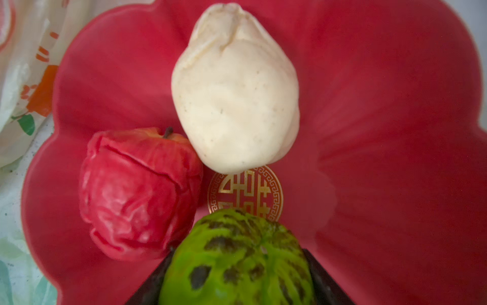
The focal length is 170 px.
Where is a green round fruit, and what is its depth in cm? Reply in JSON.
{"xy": [239, 263], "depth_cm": 6.6}
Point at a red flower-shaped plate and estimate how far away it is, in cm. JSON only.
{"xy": [379, 195], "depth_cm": 10.8}
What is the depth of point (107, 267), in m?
0.117
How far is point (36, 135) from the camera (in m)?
0.159
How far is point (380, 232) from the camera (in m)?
0.108
